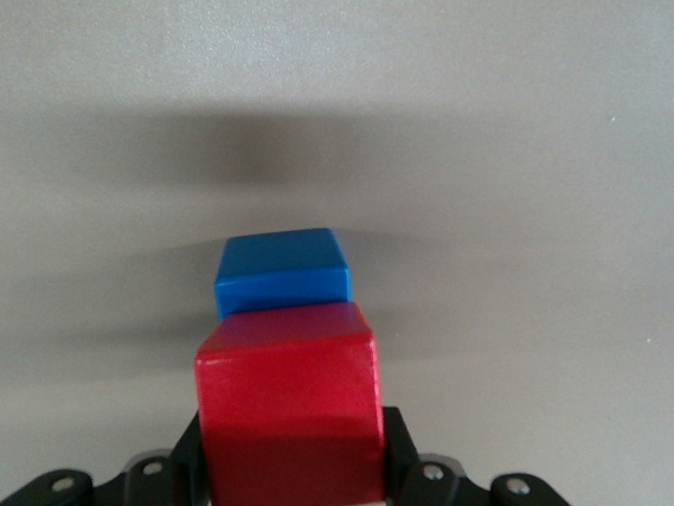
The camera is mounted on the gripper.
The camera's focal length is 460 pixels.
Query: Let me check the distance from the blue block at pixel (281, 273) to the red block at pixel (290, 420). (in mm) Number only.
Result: 57
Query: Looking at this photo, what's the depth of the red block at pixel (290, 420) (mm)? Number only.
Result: 126
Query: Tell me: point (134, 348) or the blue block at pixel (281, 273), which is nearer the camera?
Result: blue block at pixel (281, 273)
